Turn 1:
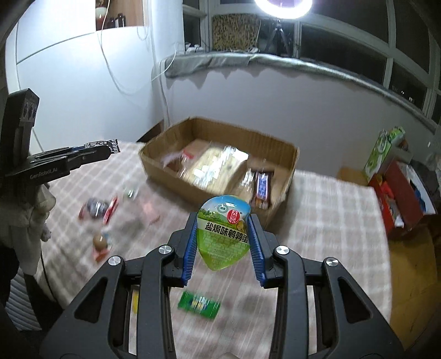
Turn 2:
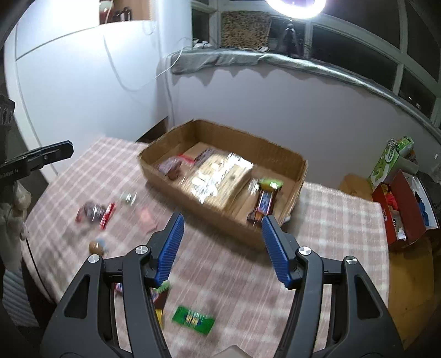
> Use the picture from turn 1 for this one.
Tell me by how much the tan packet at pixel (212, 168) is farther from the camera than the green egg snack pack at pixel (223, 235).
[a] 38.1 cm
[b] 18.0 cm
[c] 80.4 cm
b
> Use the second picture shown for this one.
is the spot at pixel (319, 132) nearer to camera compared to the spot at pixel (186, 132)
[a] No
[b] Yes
a
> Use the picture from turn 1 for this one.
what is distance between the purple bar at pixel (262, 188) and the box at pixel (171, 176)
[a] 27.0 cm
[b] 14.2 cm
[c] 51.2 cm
b
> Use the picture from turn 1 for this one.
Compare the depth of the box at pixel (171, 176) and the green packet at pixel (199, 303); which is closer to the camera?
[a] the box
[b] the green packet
b
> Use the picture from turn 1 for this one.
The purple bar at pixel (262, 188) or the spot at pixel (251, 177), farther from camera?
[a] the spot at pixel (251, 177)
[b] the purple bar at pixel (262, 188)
a
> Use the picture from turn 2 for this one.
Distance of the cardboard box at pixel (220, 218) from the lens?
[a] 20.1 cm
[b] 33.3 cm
a
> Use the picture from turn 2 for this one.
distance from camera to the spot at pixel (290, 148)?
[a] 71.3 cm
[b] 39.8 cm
a
